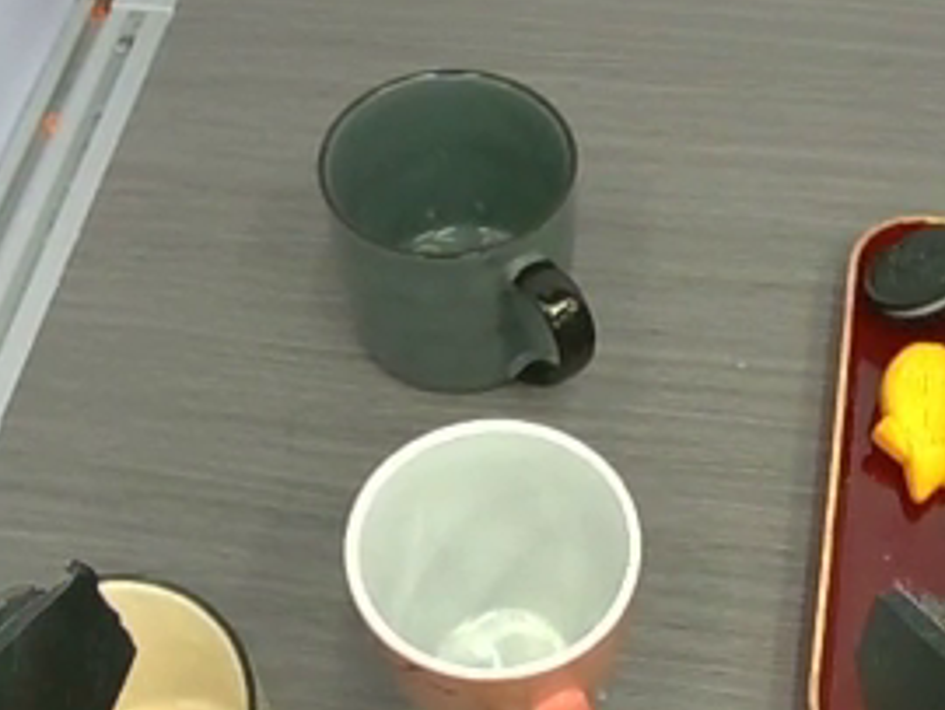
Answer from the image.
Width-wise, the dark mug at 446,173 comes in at eight centimetres.
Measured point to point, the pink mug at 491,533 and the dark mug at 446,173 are sixteen centimetres apart.
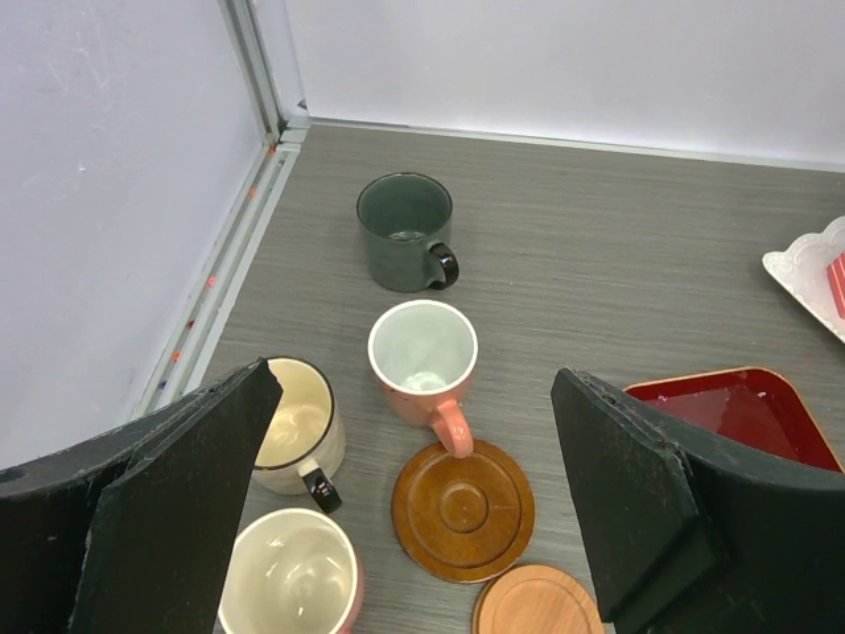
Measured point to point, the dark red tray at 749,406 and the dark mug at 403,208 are thirty-seven centimetres apart.
